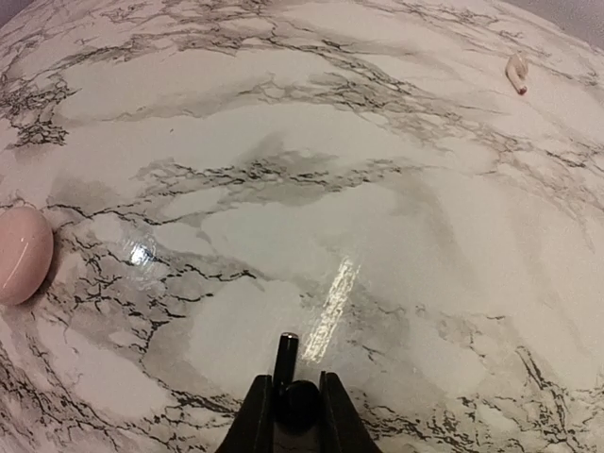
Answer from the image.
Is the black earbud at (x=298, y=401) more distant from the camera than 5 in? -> No
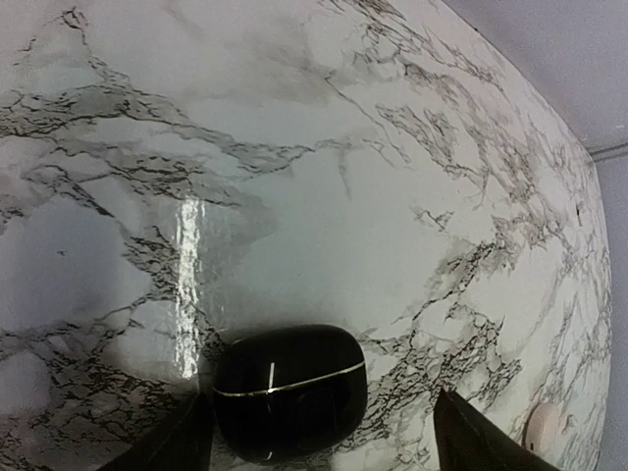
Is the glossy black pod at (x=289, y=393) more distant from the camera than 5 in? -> No
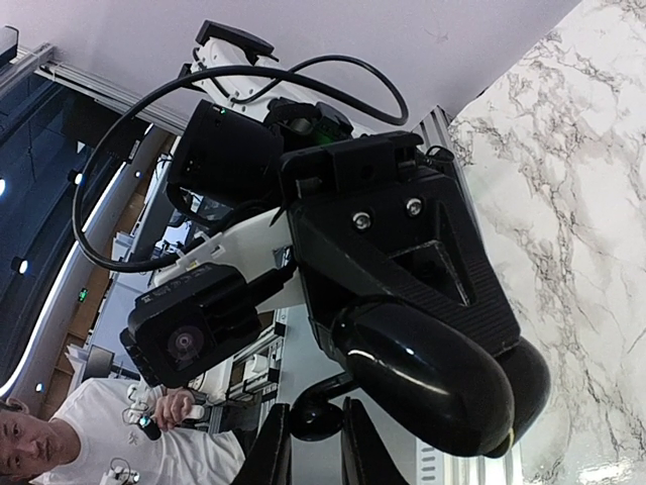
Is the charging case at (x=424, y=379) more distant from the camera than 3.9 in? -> No
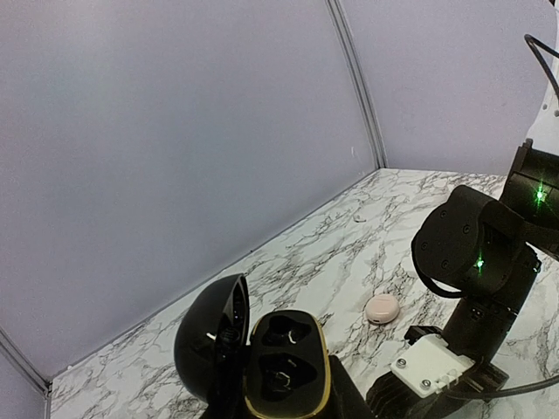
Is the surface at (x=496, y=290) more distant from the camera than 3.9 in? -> Yes
